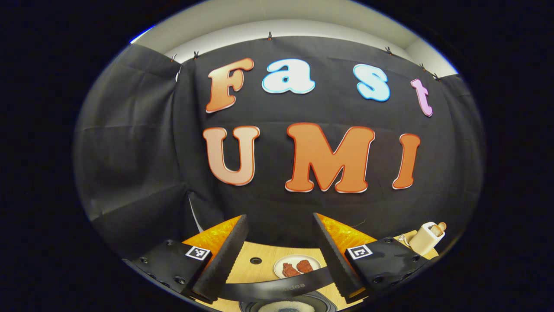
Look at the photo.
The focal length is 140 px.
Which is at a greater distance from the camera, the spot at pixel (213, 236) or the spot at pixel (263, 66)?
the spot at pixel (263, 66)
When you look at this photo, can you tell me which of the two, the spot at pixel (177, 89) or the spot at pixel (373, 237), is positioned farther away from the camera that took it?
the spot at pixel (177, 89)
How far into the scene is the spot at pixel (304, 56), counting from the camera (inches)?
about 19.9 in
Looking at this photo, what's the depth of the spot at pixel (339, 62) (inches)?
about 18.8 in
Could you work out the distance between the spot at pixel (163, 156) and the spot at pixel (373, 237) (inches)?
about 51.7 in
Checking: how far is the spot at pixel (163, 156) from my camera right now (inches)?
about 23.2 in
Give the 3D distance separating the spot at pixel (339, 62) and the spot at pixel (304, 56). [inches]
about 7.2 in
